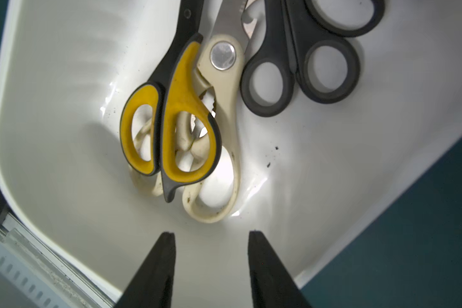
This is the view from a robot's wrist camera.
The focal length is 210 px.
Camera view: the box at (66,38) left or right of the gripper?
left
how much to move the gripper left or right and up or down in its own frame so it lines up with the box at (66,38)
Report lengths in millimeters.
77 to the left, 77 up
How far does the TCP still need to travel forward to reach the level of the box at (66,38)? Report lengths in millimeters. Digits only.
60
